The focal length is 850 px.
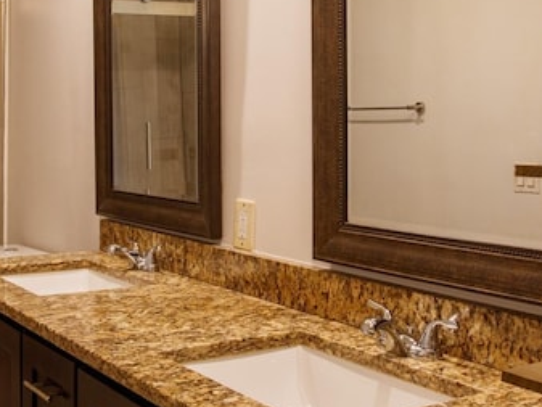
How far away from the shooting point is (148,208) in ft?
7.98

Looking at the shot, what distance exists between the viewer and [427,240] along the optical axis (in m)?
1.57

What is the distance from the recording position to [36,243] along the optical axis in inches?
131

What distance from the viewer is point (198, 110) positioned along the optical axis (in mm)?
2211

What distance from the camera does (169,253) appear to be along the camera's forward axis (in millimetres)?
2372

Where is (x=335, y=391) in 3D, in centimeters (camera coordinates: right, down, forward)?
(12, 34, 159)

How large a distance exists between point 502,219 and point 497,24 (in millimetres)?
322

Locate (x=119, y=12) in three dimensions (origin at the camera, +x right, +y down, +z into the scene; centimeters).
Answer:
(-46, -58, 255)

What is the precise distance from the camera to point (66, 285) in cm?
250

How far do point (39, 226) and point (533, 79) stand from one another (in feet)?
7.68

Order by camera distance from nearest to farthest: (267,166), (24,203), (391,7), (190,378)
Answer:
(190,378)
(391,7)
(267,166)
(24,203)

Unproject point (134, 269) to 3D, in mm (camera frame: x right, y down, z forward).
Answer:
(-387, 186, 2416)

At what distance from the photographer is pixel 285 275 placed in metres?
1.92

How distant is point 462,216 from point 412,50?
32 centimetres

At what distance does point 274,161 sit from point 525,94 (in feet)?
2.44

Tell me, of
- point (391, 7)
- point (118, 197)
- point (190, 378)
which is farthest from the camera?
point (118, 197)

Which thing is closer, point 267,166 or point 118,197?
point 267,166

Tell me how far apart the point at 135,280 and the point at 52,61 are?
3.93 feet

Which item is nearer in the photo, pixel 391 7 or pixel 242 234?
pixel 391 7

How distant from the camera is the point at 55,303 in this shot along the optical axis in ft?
6.22

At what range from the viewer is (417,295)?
1603mm

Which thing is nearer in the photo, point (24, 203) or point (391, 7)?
point (391, 7)

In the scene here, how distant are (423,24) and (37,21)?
2094mm
